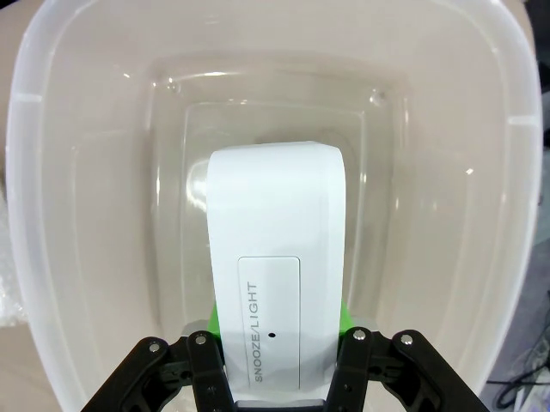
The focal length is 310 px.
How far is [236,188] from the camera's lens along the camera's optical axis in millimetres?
91

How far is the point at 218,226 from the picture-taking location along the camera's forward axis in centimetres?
9.4

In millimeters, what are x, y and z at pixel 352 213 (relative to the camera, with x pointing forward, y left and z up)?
(197, -50, -1)

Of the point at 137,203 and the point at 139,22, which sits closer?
the point at 139,22

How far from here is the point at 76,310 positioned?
0.133 metres

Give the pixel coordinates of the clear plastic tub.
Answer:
(78, 188)

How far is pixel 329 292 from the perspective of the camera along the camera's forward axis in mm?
99

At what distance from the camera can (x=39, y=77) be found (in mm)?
94

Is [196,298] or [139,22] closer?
[139,22]

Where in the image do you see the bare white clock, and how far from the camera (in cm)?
(275, 249), 9.5 cm

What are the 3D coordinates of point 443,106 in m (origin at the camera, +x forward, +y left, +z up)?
(0.137, -0.085, 0.054)

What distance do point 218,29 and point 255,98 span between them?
0.160 feet

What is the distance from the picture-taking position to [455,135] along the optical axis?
133 mm

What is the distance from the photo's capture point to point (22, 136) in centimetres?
9.6

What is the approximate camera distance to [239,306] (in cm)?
10.0

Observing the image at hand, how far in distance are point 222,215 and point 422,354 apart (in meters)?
0.080

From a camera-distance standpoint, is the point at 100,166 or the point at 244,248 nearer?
the point at 244,248

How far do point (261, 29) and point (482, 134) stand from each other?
0.122 meters

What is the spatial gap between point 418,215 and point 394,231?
2.1 cm
